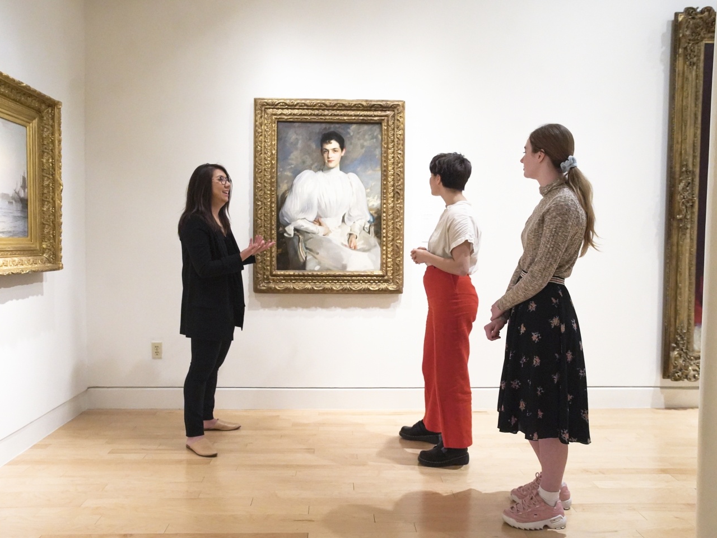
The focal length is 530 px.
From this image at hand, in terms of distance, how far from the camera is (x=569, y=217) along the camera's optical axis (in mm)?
1976

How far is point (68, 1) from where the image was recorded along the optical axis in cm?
333

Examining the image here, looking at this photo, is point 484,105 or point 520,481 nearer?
point 520,481

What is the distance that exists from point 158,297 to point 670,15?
400 centimetres

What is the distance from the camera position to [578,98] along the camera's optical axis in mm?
3679

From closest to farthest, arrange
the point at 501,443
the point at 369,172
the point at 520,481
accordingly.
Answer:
the point at 520,481
the point at 501,443
the point at 369,172

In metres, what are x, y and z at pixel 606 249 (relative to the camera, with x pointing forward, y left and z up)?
(3.73, -1.73, 0.14)

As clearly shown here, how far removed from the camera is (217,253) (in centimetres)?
280

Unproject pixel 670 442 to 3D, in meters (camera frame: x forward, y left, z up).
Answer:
(3.12, -1.82, -1.01)

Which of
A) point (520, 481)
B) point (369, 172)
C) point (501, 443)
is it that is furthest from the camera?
point (369, 172)

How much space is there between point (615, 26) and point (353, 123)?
192 cm

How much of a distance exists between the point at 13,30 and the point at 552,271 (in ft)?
9.77

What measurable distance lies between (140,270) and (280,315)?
3.26 feet

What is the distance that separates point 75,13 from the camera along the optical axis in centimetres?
340

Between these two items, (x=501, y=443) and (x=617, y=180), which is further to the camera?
(x=617, y=180)

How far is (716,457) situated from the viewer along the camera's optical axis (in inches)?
61.1

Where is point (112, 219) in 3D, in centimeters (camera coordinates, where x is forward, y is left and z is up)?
(358, 166, 33)

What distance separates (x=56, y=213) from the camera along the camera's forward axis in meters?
3.12

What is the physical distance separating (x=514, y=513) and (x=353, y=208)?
7.00ft

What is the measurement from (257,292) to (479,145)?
5.97ft

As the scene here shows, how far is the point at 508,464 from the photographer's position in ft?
9.08

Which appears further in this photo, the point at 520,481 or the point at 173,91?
the point at 173,91

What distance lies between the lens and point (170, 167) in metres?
3.57
